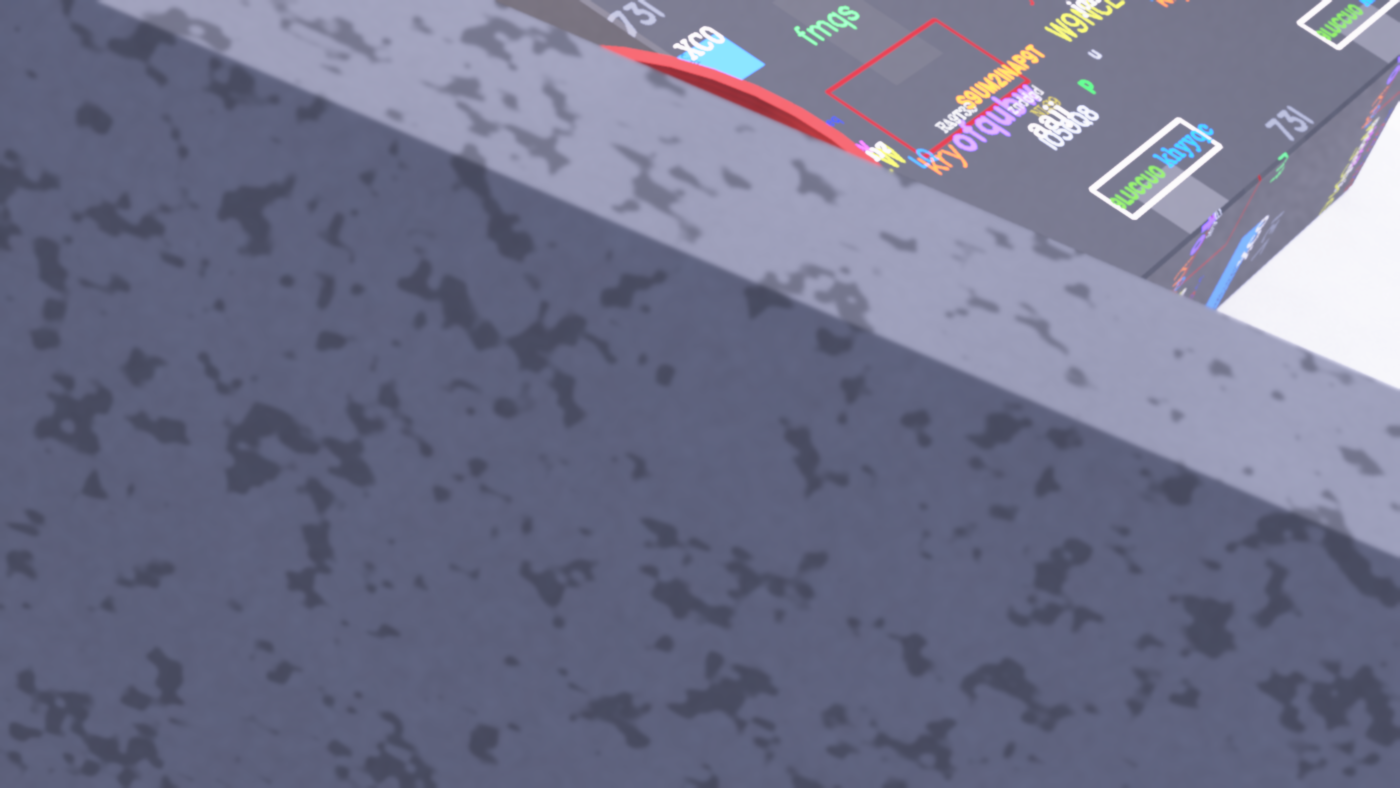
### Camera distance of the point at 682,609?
28.2 cm

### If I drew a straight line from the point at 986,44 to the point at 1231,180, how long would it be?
5.5 cm

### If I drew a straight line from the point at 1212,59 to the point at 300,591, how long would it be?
51.8 cm

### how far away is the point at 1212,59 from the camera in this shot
78.3 cm

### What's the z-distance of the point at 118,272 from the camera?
27.6 cm

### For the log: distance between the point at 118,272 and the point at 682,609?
4.8 cm

